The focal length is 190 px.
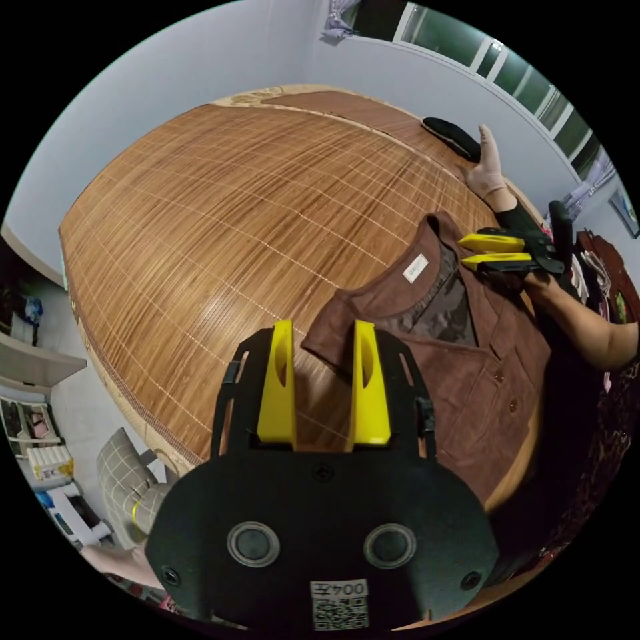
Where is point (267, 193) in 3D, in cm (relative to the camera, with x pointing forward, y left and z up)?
(25.8, 9.3, 21.9)

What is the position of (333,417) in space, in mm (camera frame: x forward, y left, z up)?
(191, -12, -101)

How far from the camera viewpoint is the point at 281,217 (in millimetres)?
247

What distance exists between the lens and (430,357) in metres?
0.224

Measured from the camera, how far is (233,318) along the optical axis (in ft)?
0.662

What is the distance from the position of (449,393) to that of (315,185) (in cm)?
39.3

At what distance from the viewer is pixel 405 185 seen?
12.60 inches

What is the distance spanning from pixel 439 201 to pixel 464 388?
15.68 inches

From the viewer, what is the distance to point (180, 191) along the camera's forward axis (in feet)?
0.791

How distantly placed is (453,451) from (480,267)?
0.314m

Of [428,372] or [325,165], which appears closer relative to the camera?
[428,372]

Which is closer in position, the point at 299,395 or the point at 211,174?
the point at 299,395

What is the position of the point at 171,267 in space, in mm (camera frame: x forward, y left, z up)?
(204, 211, 80)

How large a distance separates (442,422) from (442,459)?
2.27 inches

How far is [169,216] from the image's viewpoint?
0.735 feet

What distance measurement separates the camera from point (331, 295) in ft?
0.747

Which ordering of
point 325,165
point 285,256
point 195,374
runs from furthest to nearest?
point 325,165 → point 285,256 → point 195,374

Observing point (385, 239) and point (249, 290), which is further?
point (385, 239)

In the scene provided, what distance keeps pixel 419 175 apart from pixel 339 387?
0.525 m

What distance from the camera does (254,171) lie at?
0.890ft

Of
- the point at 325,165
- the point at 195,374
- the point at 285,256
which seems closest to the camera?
the point at 195,374

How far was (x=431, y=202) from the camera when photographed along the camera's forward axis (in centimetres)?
32.0

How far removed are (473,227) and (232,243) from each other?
20.41 inches
